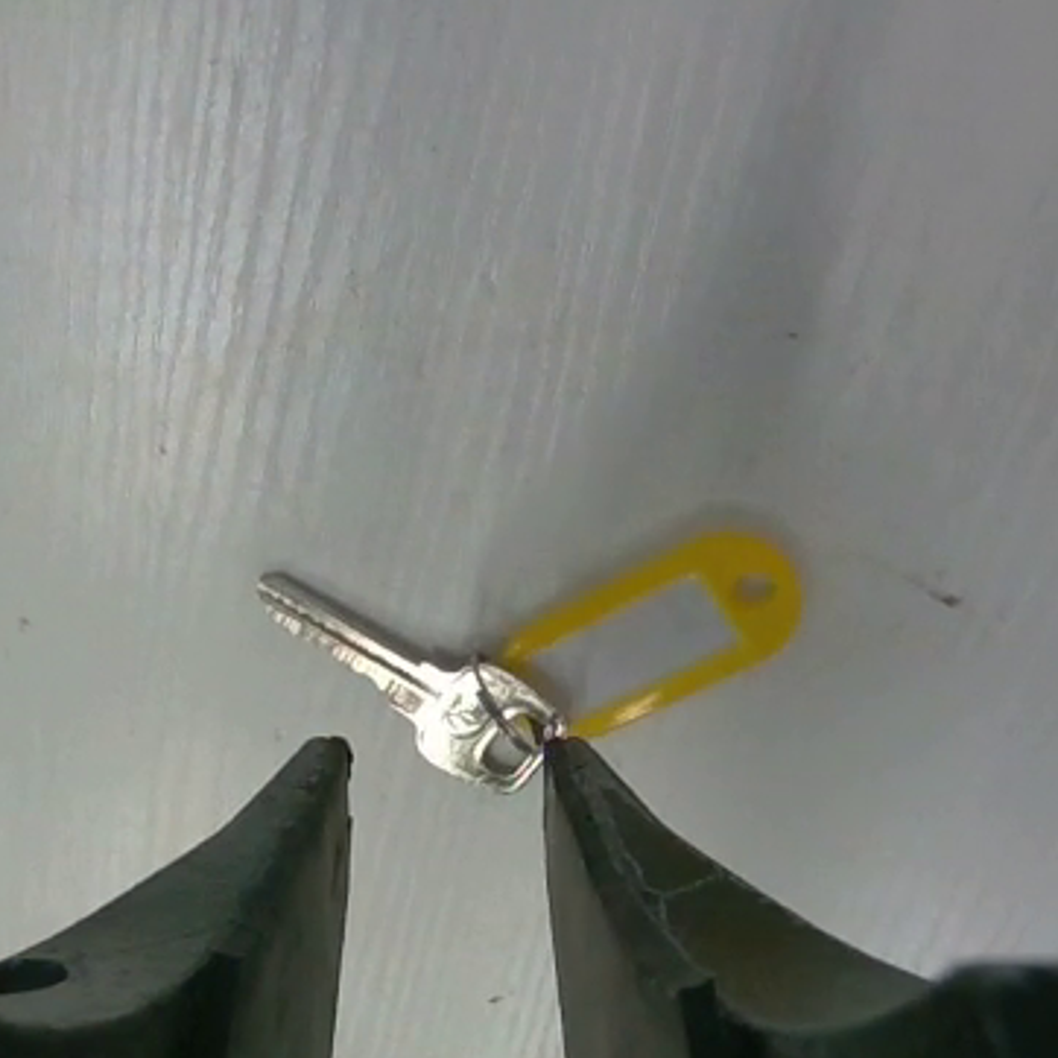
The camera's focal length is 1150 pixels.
**Question:** From the camera's view, to catch the bare key located at (483, 726) before it topples sideways into the yellow-tagged key located at (699, 612), put the support on its left or right side?
**Answer:** Right

**Question:** Wedging a spacer between the bare key located at (483, 726) and the yellow-tagged key located at (699, 612), should it be placed just left or right of the yellow-tagged key located at (699, 612) in the image?
**Answer:** Left

